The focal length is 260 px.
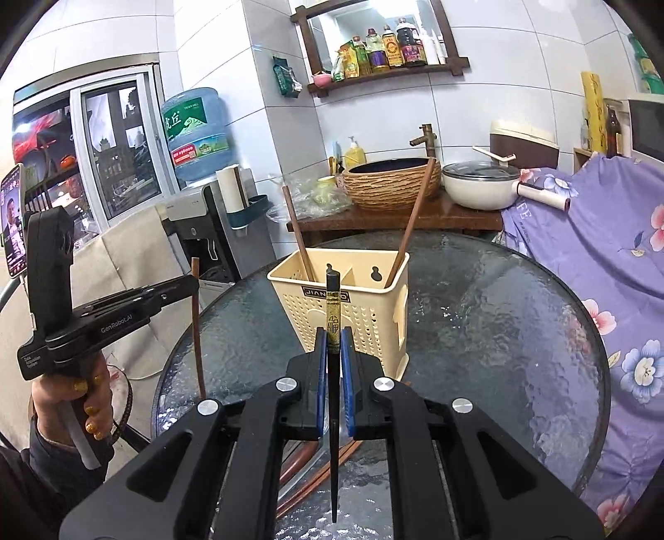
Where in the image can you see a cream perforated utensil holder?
[345, 303]

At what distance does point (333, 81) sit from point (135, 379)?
1633mm

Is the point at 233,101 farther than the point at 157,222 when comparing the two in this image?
No

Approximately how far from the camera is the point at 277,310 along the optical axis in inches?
19.61

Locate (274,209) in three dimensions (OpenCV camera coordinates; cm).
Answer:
(-22.9, -23.4, 98.8)

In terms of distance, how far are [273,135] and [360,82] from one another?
50.4 cm

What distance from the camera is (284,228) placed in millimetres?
1111

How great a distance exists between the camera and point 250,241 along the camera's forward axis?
105.6 cm

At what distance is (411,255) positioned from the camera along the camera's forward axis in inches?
22.64

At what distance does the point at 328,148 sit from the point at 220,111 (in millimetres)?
594

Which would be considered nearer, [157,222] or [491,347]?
[491,347]

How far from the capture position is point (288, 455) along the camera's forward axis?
224 millimetres

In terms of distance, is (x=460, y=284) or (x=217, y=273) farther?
(x=217, y=273)

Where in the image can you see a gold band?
[333,320]

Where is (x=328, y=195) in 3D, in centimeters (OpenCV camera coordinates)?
(-1.1, -28.1, 96.6)

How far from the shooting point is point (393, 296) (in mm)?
223

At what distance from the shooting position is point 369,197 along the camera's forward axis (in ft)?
2.809

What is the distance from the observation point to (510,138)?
0.661 metres
